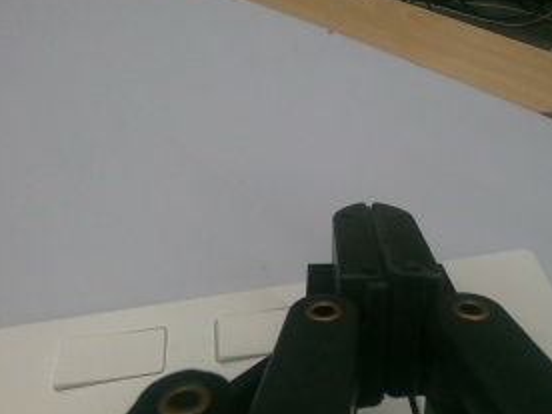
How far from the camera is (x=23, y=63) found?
278mm

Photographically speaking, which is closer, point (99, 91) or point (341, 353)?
point (341, 353)

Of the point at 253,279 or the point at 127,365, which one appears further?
the point at 253,279

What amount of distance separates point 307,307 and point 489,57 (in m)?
0.281

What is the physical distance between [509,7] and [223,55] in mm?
1731

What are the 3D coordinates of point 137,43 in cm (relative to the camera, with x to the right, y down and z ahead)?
(-8.6, -10.3, 28.5)

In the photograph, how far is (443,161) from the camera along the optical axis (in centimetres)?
20.4

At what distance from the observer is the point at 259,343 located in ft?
0.425

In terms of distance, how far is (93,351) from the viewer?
0.133 metres

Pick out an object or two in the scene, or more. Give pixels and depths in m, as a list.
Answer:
- strip (149, 357): 0.131 m

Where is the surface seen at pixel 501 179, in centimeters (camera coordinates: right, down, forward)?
(10.6, -1.3, 19.4)

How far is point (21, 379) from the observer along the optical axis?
131 mm

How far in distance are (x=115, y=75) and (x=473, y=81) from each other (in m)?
0.219

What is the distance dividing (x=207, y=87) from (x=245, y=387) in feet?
0.695

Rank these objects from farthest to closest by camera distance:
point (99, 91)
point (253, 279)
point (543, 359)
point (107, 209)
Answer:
point (99, 91) > point (107, 209) > point (253, 279) > point (543, 359)

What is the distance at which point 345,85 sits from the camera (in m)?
0.245

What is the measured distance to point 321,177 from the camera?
0.202m

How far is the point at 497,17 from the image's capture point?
153.4 centimetres
